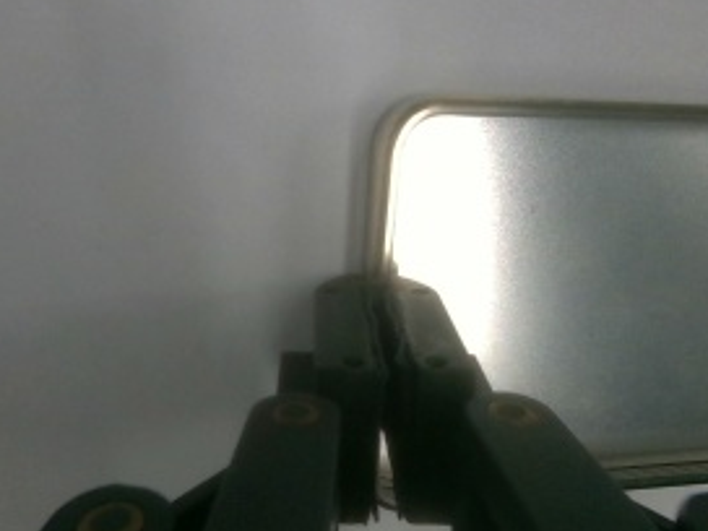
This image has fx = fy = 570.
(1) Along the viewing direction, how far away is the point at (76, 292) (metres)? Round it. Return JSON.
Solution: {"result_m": 0.10}
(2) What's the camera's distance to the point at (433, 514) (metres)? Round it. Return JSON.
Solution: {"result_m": 0.08}
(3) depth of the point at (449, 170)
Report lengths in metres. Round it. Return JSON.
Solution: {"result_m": 0.11}
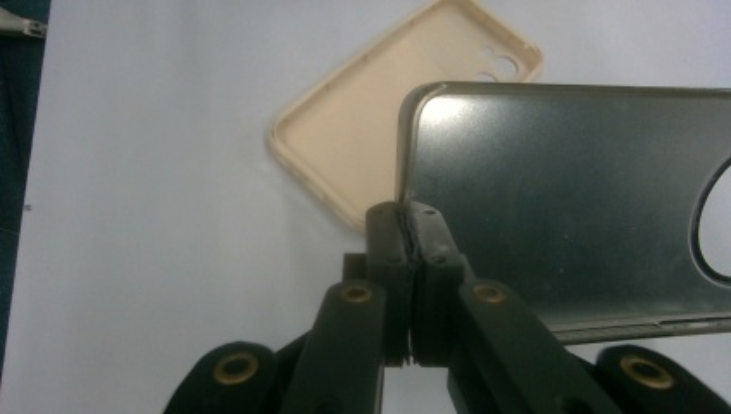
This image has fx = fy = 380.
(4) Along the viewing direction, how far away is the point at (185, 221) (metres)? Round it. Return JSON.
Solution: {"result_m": 0.18}
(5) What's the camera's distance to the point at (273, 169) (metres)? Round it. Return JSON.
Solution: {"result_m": 0.19}
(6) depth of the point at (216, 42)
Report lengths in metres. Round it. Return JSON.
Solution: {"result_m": 0.21}
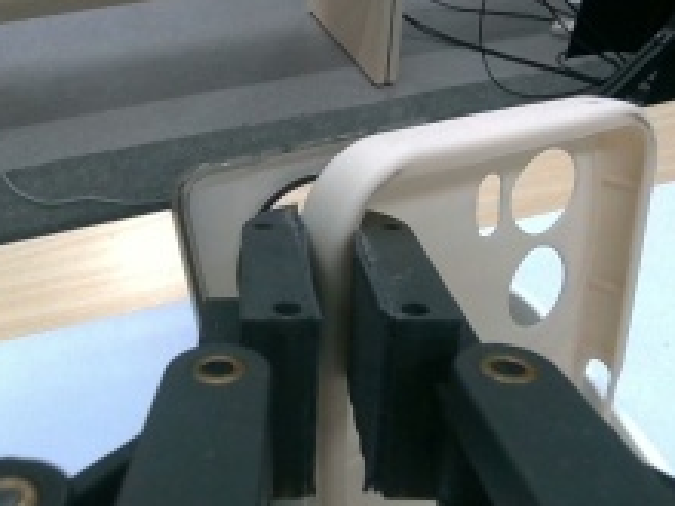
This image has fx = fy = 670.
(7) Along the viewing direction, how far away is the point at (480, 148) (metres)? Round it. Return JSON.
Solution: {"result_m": 0.13}
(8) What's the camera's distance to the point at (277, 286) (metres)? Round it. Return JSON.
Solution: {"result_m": 0.09}
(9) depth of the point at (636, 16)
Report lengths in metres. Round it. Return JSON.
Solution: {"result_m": 1.46}
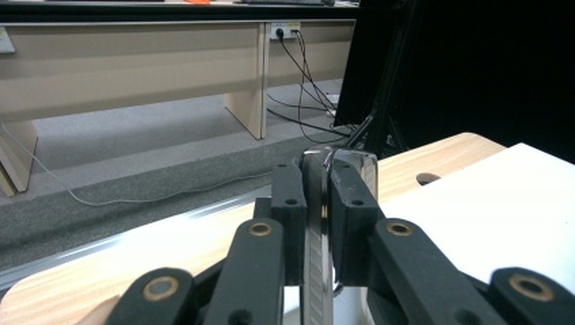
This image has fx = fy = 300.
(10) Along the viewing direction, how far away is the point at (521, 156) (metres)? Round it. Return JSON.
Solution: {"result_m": 0.52}
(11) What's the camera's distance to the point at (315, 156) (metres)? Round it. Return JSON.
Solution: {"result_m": 0.11}
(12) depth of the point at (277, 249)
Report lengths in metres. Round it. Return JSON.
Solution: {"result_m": 0.06}
